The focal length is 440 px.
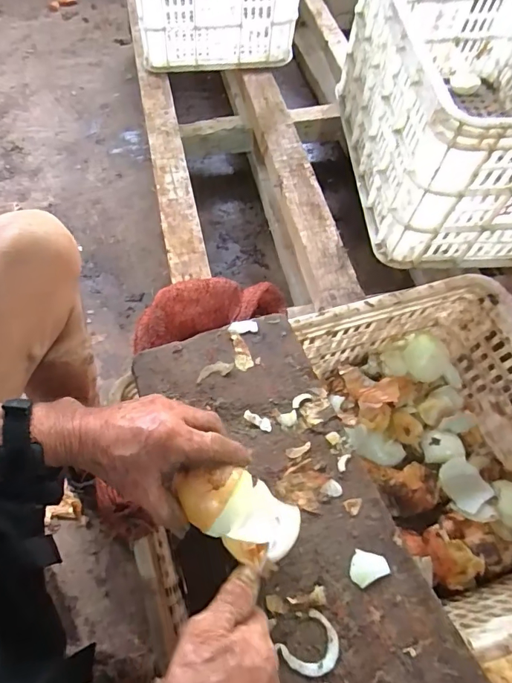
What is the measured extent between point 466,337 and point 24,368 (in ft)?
1.943

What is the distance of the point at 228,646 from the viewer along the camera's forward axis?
1.073ft

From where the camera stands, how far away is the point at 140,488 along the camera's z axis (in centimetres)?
36.9

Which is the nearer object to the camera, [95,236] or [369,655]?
[369,655]

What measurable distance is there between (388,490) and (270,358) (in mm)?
288

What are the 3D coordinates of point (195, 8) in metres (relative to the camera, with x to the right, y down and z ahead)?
(-0.133, -0.709, 0.882)

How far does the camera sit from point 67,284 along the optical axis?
1.378ft

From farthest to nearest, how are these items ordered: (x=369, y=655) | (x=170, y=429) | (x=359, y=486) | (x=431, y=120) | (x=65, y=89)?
(x=65, y=89), (x=431, y=120), (x=359, y=486), (x=369, y=655), (x=170, y=429)

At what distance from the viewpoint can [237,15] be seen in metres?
0.908

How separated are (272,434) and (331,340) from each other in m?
0.200

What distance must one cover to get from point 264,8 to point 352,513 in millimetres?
980

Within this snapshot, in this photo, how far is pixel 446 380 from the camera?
71.6 centimetres

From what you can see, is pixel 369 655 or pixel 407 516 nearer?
pixel 369 655

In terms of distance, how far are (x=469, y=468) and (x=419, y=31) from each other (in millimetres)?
816

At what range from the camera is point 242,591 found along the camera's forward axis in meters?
0.366

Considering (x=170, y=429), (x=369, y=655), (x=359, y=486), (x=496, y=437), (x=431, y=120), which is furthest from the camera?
(x=496, y=437)

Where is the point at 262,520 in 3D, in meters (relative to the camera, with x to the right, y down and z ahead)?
(0.001, 0.163, 0.432)

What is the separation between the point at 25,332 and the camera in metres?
0.398

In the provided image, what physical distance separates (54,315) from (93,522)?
1.371 ft

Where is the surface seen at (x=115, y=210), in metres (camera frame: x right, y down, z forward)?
(-0.331, -0.306, 0.971)

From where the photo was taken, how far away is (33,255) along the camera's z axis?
37.9 centimetres

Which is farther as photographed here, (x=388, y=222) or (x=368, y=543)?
(x=388, y=222)

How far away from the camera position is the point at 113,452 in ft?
1.190
